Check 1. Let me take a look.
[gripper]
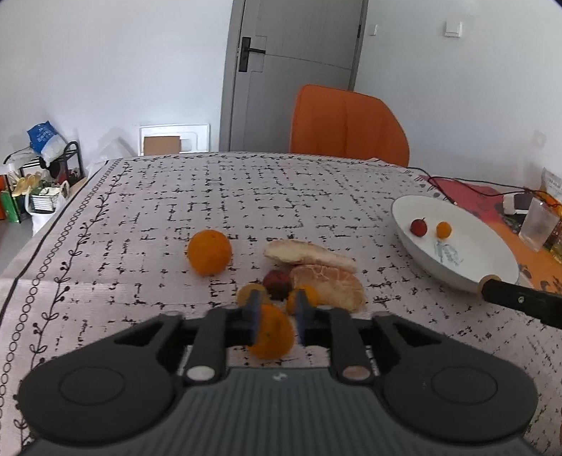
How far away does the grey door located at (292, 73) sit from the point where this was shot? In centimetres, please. Depth: 150.4 cm.
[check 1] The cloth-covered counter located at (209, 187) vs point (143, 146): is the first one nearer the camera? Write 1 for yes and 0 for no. 1
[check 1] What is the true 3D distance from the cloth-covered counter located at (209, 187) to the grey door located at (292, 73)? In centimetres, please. Best guess: 147.4 cm.
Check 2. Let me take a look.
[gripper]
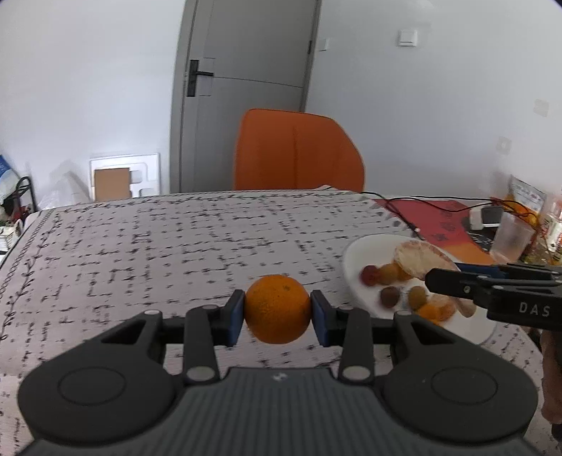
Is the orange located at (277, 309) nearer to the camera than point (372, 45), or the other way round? Closer: the orange located at (277, 309)
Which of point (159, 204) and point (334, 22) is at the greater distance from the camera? That's point (334, 22).
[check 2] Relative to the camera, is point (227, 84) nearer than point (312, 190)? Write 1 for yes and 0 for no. 0
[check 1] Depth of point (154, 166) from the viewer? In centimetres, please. Maybe 43.0 cm.
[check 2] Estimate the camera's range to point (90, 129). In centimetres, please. 120.5 cm from the camera.
